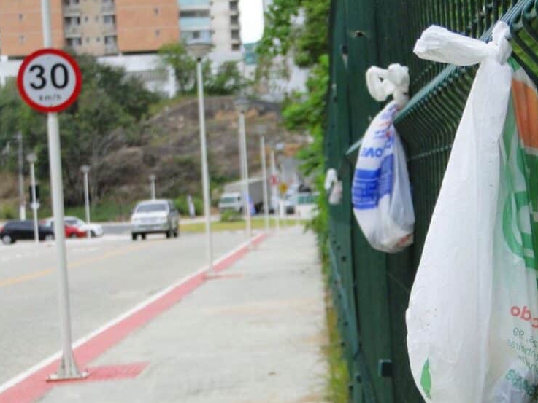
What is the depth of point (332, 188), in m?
9.023
